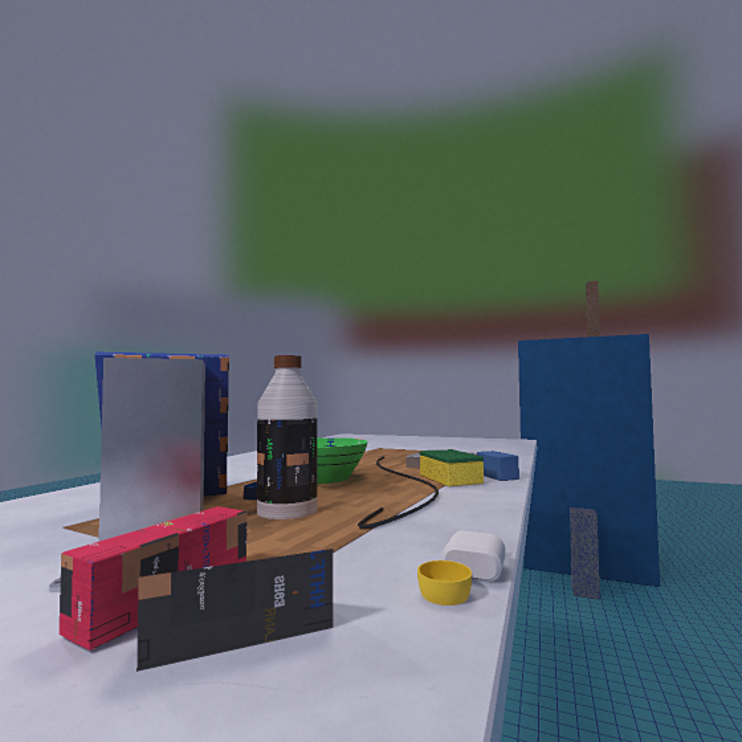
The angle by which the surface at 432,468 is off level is 90°.
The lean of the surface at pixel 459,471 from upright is 1°.
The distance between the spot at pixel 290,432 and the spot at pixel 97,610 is 236 mm.
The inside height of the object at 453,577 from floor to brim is 11 mm.
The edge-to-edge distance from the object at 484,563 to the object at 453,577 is 8 mm.
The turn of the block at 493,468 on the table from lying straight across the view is 70°.
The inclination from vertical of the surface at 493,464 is 1°.
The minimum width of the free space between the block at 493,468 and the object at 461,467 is 33 mm.
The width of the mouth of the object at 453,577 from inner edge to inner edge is 32 mm.
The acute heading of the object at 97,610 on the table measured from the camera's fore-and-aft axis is 29°.
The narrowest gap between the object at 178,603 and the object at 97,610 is 7 mm.
